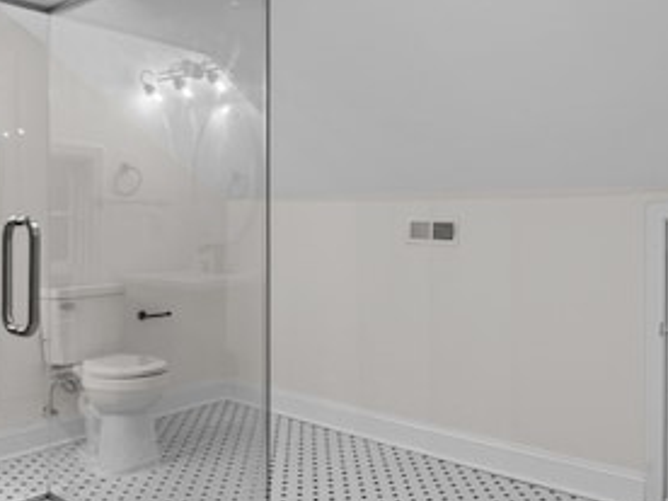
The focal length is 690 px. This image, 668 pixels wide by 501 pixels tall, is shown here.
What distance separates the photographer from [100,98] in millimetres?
1789

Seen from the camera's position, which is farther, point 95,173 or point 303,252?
point 303,252

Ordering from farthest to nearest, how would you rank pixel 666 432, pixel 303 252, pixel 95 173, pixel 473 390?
pixel 303 252
pixel 473 390
pixel 666 432
pixel 95 173

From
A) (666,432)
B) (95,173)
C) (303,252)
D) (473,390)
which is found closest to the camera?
(95,173)

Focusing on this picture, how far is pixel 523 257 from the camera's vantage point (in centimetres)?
331

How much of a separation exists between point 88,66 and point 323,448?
8.11 feet

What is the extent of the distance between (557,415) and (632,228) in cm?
90

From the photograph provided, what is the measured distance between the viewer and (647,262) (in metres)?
2.95

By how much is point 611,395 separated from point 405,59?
170 cm

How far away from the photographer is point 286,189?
13.4 feet

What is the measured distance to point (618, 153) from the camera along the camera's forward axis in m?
2.80

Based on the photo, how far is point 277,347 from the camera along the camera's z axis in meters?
4.25

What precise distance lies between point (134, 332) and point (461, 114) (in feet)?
5.63

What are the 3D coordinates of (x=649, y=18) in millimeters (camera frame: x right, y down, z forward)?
(998, -737, 2212)

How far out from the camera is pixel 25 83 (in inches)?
66.4

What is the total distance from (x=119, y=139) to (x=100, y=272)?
0.35m

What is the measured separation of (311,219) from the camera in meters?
4.10

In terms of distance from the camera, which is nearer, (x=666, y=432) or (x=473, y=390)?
(x=666, y=432)

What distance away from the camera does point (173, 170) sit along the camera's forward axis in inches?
73.5

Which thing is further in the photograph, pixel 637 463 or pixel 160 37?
pixel 637 463

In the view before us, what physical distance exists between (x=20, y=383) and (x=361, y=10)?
1.78 metres

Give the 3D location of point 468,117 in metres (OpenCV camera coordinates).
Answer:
(0.56, -0.56, 2.93)

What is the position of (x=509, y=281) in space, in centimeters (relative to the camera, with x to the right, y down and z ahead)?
(84, 15, 336)
